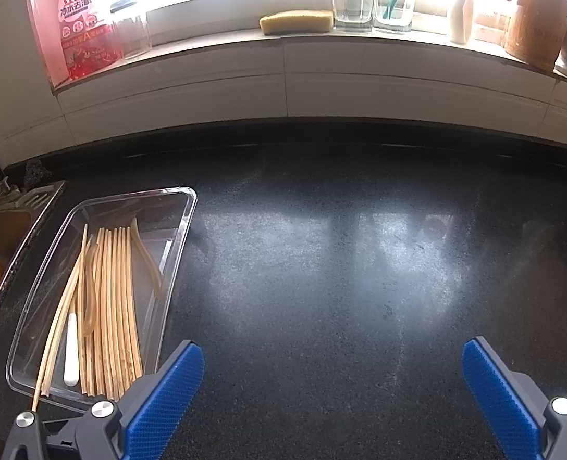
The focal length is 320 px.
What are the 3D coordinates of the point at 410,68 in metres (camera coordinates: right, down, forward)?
(0.175, -0.240, 0.399)

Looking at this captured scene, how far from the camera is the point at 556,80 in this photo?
0.339 meters

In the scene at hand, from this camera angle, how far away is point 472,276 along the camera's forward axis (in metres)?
0.300

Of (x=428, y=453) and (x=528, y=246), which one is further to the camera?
(x=528, y=246)

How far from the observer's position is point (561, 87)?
344 mm

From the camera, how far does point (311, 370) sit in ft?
0.843

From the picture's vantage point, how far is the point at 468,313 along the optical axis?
0.271m

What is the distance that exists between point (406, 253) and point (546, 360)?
0.197 metres

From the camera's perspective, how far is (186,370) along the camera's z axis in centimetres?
10.5

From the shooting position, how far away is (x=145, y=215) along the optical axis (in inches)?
15.29

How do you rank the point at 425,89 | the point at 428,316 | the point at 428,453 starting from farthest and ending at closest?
the point at 425,89, the point at 428,316, the point at 428,453

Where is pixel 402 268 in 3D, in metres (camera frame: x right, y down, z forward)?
(0.124, 0.040, 0.318)

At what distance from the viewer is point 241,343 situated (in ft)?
0.922

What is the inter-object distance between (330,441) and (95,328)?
10.22 inches

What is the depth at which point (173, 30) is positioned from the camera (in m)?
0.450

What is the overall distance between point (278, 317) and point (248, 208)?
0.519ft

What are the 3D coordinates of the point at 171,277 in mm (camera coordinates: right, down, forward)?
(-118, 47, 321)

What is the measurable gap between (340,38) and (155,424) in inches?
18.10

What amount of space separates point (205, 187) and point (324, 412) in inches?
13.08

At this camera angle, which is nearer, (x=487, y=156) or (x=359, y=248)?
(x=359, y=248)

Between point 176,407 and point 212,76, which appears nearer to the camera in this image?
point 176,407

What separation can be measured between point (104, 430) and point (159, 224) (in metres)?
0.352

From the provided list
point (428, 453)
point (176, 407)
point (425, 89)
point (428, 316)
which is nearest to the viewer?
point (176, 407)
